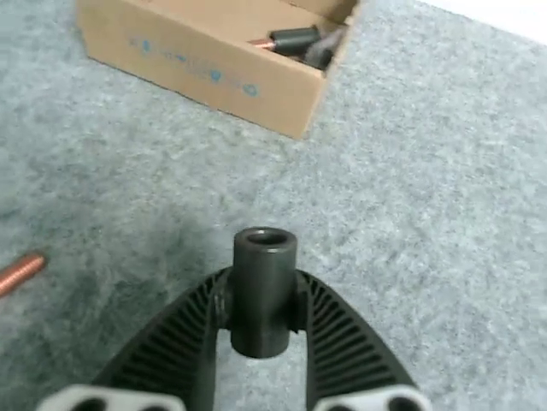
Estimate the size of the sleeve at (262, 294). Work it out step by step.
True size ~ 3.9 cm
Opposite edges: (260, 358), (265, 227)
Size in pixels = sqrt((265 - 260)**2 + (358 - 227)**2) = 131 px
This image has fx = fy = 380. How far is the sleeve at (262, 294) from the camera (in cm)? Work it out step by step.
Depth = focal length * true size / size in pixels = 380 * 3.9 / 131 = 11.3 cm
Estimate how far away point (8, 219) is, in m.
0.183
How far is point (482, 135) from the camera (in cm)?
28.3
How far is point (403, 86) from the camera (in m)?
0.299
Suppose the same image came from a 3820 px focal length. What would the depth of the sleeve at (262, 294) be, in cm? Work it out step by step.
Depth = focal length * true size / size in pixels = 3820 * 3.9 / 131 = 113.7 cm
